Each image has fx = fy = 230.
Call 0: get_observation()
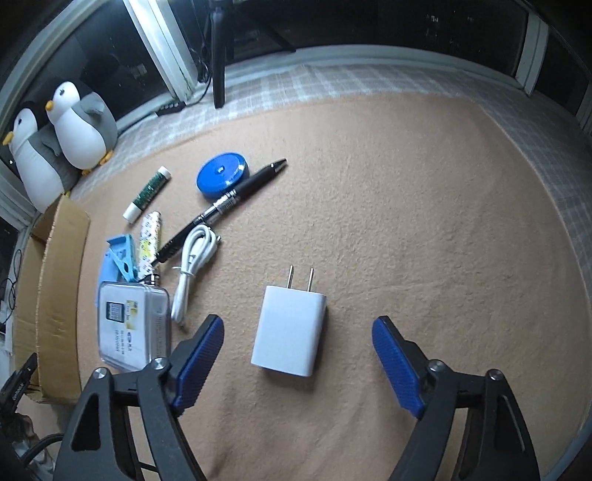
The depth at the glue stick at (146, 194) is 20.0 cm.
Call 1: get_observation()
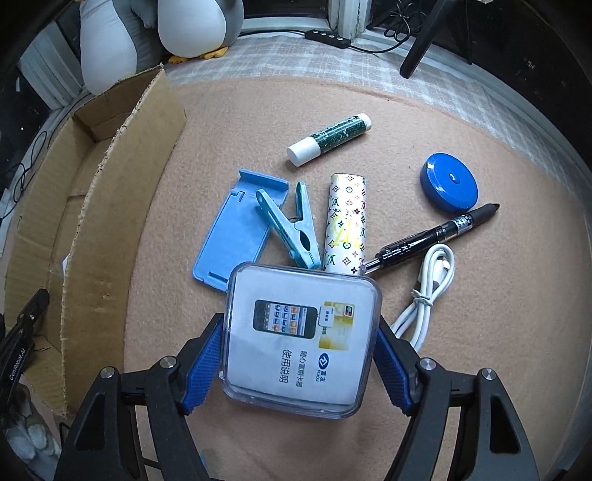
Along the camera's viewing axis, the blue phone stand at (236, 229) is 13.7 cm out.
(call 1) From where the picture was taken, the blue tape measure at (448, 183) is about 13.2 cm away.
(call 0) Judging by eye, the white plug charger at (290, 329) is 11.9 cm from the camera.
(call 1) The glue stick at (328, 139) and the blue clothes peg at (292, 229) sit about 7.4 cm from each other.
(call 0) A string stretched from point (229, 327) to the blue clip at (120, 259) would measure 14.6 cm.
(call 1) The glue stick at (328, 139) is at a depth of 14.2 cm.
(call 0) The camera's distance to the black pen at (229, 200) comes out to 17.6 cm.
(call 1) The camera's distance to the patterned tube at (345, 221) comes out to 12.9 cm.
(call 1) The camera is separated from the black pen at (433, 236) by 12.2 cm.
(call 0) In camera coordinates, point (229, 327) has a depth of 14.6 cm.
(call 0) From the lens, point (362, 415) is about 11.2 cm away.
